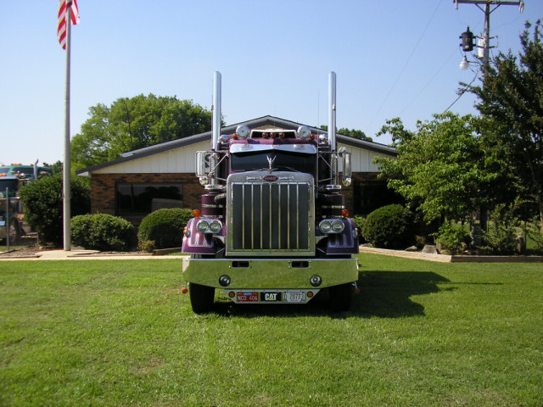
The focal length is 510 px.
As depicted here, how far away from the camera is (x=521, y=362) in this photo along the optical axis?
5.08 m

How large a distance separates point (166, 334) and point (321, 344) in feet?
5.88

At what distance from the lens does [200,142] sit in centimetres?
1948

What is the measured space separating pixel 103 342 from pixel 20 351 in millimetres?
1010

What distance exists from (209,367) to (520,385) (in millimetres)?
2782

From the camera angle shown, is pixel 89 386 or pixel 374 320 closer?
pixel 89 386

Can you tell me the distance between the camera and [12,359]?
422cm

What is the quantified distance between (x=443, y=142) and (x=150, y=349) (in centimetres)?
1210

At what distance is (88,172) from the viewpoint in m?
19.7

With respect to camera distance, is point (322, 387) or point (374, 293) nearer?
point (322, 387)

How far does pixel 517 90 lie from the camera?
14.0m

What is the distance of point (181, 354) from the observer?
5223mm

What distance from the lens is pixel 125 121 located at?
188 feet

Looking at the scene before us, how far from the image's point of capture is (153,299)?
792cm

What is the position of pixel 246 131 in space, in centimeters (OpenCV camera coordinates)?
(-42, -120, 855)

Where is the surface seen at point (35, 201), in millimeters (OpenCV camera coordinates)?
(-8188, -74, 17766)

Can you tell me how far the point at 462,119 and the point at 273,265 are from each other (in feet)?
36.9

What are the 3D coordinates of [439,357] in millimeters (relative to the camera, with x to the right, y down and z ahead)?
(1707, 1569, 5223)

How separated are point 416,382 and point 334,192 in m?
4.66

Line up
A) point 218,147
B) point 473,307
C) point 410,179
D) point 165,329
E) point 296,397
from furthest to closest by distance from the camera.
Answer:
point 410,179, point 218,147, point 473,307, point 165,329, point 296,397

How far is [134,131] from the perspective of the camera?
55531 millimetres

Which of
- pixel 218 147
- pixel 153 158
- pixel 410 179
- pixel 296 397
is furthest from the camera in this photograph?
pixel 153 158

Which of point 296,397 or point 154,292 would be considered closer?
point 296,397
